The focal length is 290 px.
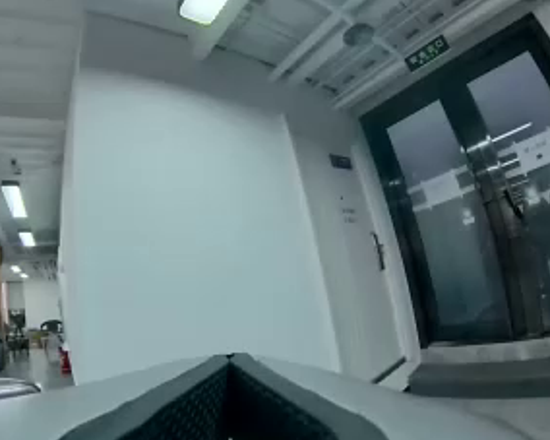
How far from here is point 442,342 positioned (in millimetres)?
2474

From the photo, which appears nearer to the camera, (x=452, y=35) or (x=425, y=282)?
(x=452, y=35)

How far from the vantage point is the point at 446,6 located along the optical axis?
1888 mm

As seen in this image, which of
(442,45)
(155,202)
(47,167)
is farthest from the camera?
(47,167)

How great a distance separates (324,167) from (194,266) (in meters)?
1.410

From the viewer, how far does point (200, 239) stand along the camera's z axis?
54.08 inches

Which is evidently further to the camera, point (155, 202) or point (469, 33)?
point (469, 33)

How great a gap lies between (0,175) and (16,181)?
0.862 feet

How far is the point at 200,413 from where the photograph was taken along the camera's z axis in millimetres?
85

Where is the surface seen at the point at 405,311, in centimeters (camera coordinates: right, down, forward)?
(118.2, 80.8, 249.8)

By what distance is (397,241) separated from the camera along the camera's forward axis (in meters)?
2.734

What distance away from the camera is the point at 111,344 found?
0.984 metres

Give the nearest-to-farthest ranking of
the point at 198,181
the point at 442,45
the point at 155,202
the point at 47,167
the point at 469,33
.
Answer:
the point at 155,202 → the point at 198,181 → the point at 442,45 → the point at 469,33 → the point at 47,167

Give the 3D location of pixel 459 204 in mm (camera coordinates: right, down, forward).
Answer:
(1627, -130, 2396)

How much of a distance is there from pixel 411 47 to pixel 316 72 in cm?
83.4

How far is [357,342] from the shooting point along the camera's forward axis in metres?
2.008

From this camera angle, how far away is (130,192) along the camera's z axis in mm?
1206

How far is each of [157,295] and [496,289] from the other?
2.566 m

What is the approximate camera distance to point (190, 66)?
165.9cm

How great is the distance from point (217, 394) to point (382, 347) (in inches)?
98.00

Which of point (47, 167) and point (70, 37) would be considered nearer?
point (70, 37)

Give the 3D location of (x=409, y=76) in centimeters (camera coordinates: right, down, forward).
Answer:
(132.5, -136.0, 256.8)

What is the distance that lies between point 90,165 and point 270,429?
53.01 inches
